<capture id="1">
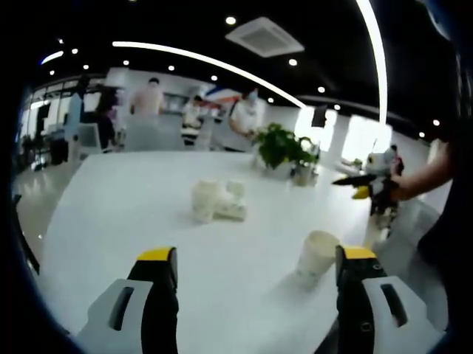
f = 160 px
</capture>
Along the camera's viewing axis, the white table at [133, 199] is 367 millimeters out.
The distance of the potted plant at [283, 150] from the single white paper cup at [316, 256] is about 671 millimeters.
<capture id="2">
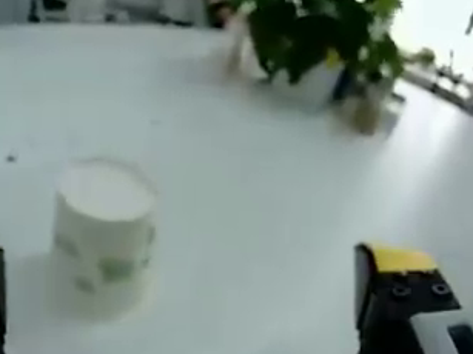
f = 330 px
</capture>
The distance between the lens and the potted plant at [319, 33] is 534 millimeters.
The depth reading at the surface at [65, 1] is 1757 millimeters.
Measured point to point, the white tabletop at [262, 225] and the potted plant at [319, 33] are 393 millimeters apart.
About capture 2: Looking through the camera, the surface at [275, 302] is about 235 millimeters away.
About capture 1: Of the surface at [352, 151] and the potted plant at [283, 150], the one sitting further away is the surface at [352, 151].
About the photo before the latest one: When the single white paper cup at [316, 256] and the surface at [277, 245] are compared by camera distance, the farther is the surface at [277, 245].
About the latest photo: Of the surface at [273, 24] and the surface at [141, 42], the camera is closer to the surface at [273, 24].
